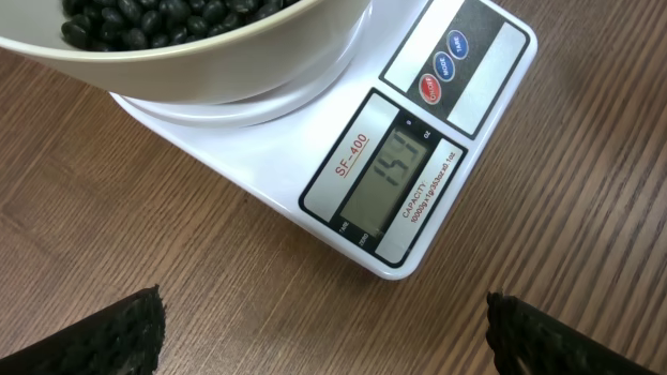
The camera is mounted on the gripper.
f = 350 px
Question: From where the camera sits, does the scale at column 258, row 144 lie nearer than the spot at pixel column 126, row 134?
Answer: Yep.

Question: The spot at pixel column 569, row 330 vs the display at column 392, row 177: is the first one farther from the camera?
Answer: Nope.

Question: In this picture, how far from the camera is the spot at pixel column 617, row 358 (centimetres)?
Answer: 6.2 centimetres.

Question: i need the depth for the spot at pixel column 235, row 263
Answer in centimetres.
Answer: 17.4 centimetres.

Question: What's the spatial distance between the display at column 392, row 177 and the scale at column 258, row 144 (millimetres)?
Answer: 64 millimetres.

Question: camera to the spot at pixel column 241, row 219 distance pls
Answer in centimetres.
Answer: 17.8 centimetres.

